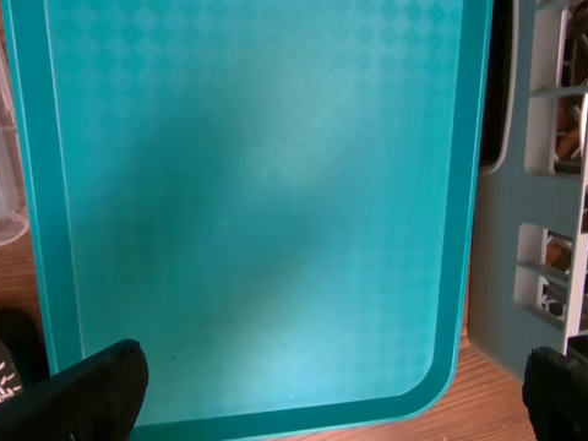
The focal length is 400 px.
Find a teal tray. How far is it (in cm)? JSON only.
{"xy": [250, 129], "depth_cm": 27.7}
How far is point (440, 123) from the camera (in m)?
0.306
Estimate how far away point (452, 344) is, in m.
0.336
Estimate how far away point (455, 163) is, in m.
0.312
